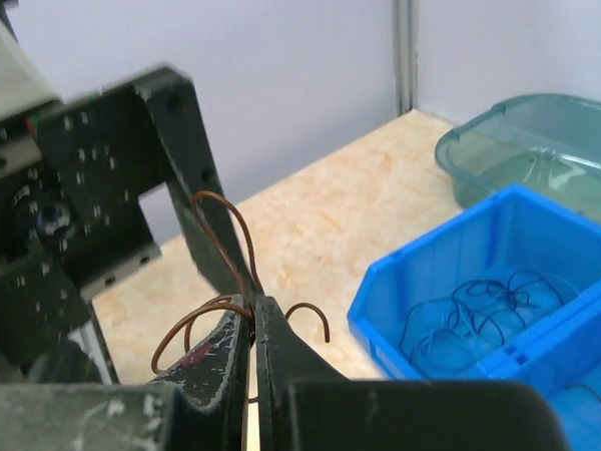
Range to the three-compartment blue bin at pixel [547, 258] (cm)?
Estimated at 47.2 cm.
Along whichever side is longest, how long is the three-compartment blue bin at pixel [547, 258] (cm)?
Best guess, 25.1 cm.
